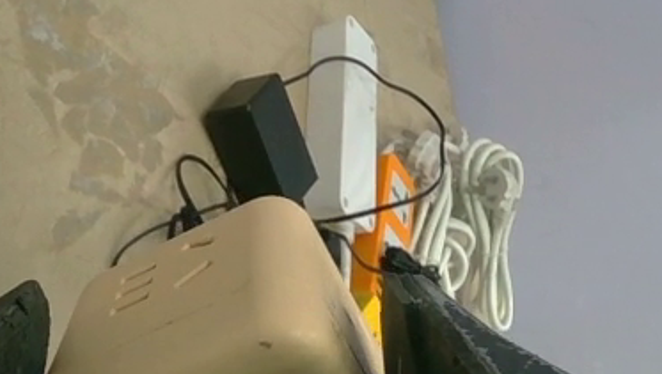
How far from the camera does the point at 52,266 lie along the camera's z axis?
31.6 cm

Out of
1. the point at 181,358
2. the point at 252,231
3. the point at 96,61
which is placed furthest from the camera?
the point at 96,61

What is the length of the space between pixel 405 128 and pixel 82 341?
23.04 inches

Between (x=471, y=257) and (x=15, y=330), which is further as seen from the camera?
(x=471, y=257)

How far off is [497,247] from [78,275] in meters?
0.448

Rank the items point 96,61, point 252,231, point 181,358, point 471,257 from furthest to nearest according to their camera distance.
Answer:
point 471,257, point 96,61, point 252,231, point 181,358

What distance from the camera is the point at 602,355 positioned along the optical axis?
81.3cm

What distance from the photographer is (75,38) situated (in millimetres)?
351

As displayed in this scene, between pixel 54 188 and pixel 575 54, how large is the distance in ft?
2.158

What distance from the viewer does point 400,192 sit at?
1.911 ft

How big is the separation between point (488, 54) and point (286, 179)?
51.4cm

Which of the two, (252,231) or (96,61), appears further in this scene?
(96,61)

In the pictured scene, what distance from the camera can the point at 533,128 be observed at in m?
0.857

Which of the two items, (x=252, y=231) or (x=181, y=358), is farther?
(x=252, y=231)

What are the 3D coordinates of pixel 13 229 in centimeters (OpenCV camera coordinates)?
(-13.0, 1.7, 30.1)

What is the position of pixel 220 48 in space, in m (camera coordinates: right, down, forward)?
(-0.068, -0.085, 0.459)

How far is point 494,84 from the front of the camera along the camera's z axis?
0.879 metres

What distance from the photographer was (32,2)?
1.087ft

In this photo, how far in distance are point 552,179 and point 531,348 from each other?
183mm

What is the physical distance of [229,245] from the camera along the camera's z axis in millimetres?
143

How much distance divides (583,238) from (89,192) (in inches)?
24.18

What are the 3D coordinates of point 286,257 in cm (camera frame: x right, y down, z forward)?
(-0.8, 1.3, 13.6)

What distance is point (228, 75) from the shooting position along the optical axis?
18.19 inches
